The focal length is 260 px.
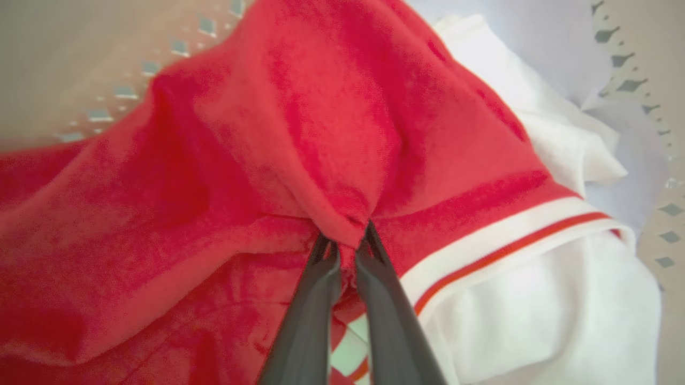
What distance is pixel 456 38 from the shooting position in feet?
0.45

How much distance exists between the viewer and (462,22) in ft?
0.45

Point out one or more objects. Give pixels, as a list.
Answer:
- red clothing [300, 134]

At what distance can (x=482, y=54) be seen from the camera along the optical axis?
0.14 m
